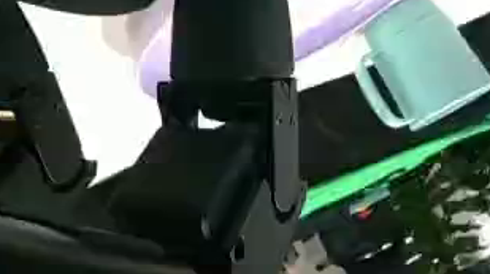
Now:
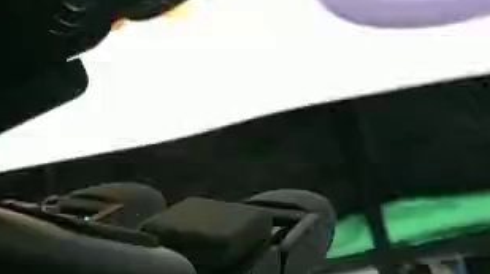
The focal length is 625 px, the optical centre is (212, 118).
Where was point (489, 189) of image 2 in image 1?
[324, 178]
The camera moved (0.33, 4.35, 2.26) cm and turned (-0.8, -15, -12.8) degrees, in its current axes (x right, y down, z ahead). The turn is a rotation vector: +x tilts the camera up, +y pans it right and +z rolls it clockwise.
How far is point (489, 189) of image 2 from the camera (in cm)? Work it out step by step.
Match in image 1: (324, 178)
Lens distortion: small
With the camera's turn undone = (324, 178) rotated by (0.8, 15, 12.8) degrees = (487, 218)
Shift in y = 218 - 189 = 29 px
Pixels from centre = 218 - 118 = 100 px
Depth = (focal length × move down - pixels from centre × move ahead) / shift = (625 × 4.35 - 100 × 2.26) / 29 = (2718.75 - 226) / 29 = 2492.75 / 29 = 86.0 cm
